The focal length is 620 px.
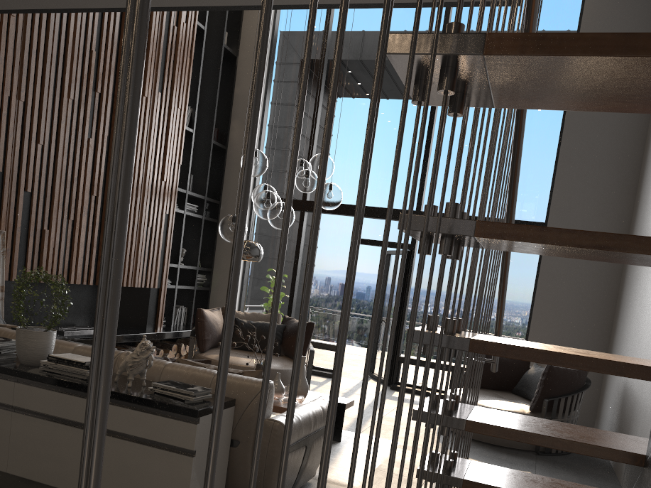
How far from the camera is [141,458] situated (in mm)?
3012

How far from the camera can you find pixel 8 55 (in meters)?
5.60

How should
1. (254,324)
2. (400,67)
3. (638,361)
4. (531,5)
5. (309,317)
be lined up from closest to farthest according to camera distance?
(400,67) < (638,361) < (531,5) < (254,324) < (309,317)

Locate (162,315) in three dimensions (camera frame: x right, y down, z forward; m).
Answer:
(-2.15, 0.93, 8.10)

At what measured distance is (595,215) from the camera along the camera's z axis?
7941mm

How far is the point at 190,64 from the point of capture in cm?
828

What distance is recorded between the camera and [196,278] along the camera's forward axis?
360 inches

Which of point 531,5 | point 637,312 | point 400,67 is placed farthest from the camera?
point 637,312

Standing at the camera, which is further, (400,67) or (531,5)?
(531,5)

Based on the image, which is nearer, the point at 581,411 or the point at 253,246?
the point at 253,246

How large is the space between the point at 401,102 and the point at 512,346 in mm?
8204

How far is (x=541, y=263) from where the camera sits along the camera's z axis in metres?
8.09

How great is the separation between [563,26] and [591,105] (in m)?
8.39

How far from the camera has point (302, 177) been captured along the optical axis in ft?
16.5

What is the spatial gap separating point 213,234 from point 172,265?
3.96ft

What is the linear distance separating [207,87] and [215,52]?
1.58 feet

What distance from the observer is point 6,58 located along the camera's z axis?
18.4 feet

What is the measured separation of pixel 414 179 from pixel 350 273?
10.8 inches

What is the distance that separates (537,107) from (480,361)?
59.1 inches

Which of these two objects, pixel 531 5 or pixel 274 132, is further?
pixel 274 132

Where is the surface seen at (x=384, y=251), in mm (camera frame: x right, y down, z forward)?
(68, 9, 726)

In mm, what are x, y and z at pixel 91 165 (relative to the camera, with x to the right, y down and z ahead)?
(-2450, -814, 6674)

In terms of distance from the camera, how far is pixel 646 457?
1394mm
